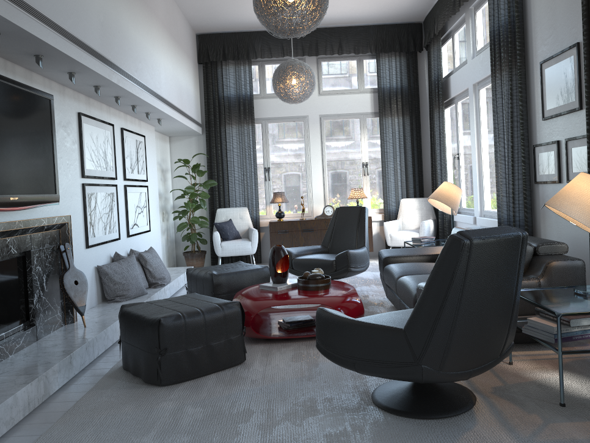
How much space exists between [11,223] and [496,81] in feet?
13.7

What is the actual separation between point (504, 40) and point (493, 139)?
1.18 meters

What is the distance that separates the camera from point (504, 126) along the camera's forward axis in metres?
4.91

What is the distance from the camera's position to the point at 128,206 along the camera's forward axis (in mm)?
5429

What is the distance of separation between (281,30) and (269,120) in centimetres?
429

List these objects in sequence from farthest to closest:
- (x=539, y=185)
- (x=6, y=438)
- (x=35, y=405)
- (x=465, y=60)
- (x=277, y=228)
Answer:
(x=277, y=228)
(x=465, y=60)
(x=539, y=185)
(x=35, y=405)
(x=6, y=438)

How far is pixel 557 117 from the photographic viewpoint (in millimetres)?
4081

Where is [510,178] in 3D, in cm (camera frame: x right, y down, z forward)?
(191, -38, 475)

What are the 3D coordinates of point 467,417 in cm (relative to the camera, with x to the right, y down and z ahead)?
(74, 83, 233)

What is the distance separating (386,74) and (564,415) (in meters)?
6.06

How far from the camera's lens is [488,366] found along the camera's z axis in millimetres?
2302

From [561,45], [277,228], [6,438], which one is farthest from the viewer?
[277,228]

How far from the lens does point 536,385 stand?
2.64 metres

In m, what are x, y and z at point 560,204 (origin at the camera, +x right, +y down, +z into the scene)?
(1.32, -0.08, 2.67)

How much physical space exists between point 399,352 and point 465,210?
4.78 metres

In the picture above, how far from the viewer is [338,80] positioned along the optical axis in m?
7.75

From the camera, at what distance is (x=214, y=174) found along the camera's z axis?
766cm

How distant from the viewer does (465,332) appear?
84.0 inches

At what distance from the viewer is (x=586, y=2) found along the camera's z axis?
3364mm

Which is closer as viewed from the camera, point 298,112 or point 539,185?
point 539,185

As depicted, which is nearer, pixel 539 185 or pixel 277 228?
pixel 539 185

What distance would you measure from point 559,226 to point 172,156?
17.6 ft

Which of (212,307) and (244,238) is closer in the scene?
(212,307)
